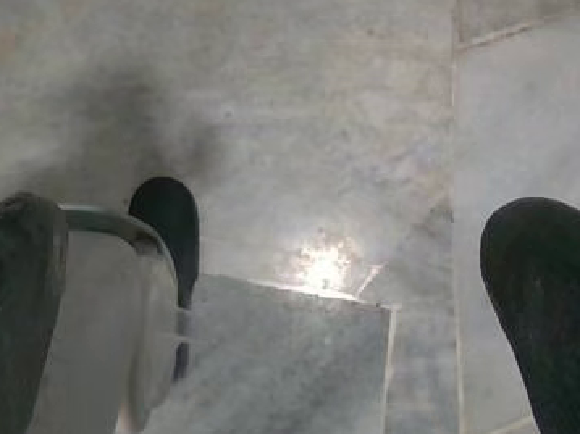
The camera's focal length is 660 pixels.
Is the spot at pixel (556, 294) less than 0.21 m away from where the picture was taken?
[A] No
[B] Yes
[B] Yes
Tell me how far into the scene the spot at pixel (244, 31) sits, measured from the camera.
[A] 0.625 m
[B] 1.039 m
[A] 0.625 m
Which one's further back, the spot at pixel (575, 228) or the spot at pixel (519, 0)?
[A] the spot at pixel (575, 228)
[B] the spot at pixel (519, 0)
[B] the spot at pixel (519, 0)
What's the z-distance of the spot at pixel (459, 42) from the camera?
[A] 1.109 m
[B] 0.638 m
[B] 0.638 m
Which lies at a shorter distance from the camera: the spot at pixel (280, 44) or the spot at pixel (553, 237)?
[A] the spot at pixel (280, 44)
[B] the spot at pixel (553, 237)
[B] the spot at pixel (553, 237)
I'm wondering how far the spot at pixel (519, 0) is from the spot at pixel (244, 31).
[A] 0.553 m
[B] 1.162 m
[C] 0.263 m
[C] 0.263 m
